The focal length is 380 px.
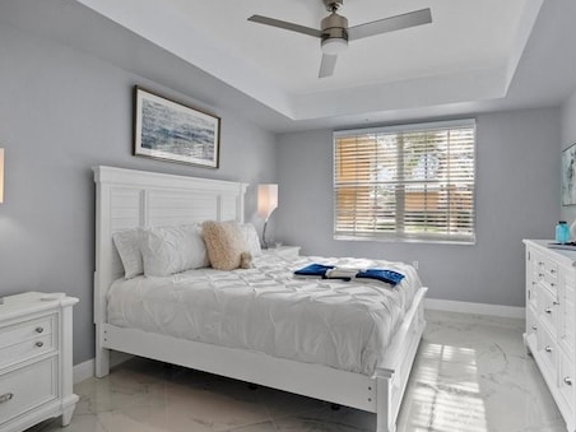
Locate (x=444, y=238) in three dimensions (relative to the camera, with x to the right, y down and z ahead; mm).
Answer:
(1923, 283, 4696)

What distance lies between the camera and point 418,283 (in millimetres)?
3465

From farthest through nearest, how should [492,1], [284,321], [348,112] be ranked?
[348,112], [492,1], [284,321]

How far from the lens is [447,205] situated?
4.66 meters

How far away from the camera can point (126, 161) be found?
3.18m

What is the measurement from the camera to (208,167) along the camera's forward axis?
4101mm

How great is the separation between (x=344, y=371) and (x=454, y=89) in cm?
327

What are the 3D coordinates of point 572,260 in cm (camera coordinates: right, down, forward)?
(143, 22, 192)

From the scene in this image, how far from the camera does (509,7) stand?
2.72 meters

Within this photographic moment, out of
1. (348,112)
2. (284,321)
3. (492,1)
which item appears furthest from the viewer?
(348,112)

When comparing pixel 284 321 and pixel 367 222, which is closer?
pixel 284 321

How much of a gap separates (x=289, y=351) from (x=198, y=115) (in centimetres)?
269

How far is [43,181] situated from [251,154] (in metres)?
2.76

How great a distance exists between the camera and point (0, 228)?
7.52 feet

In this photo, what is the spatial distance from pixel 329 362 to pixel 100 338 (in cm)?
179

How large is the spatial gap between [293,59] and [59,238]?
8.47ft

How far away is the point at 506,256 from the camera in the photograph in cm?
439

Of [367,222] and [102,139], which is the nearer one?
[102,139]

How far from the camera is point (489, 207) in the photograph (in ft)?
14.6

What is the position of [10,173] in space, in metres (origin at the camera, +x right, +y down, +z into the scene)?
(-1.73, -0.26, 2.35)

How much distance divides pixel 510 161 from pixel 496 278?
1.36m

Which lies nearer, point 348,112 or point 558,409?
point 558,409

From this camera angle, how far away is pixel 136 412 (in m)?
2.33
